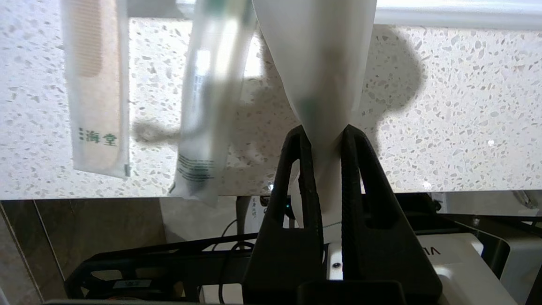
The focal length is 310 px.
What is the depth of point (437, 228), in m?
0.40
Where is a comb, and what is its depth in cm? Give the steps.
Location: (96, 80)
Endpoints: (65, 78), (128, 75)
Span in pixels = sqrt((128 - 65)^2 + (78 - 75)^2) = 63 px
True span: about 3.9 cm
Distance from the camera = focal length * true span / span in pixels = 310 * 3.9 / 63 = 19.2 cm
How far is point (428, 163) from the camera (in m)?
0.24
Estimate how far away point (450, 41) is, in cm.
20.5
